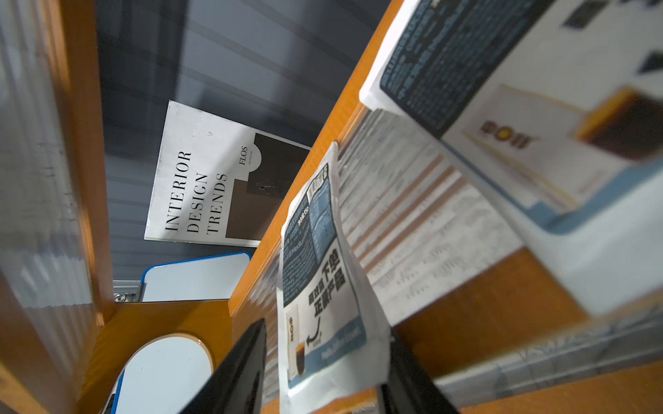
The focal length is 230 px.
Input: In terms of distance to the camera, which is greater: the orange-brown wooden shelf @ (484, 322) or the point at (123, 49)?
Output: I'd go with the point at (123, 49).
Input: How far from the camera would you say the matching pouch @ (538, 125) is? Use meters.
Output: Approximately 0.063 metres.
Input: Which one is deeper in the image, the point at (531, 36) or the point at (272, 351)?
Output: My answer is the point at (272, 351).
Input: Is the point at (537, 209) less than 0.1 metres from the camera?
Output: Yep
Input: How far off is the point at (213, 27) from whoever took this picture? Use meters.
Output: It's about 0.305 metres away.
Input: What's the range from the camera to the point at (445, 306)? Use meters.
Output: Approximately 0.081 metres.
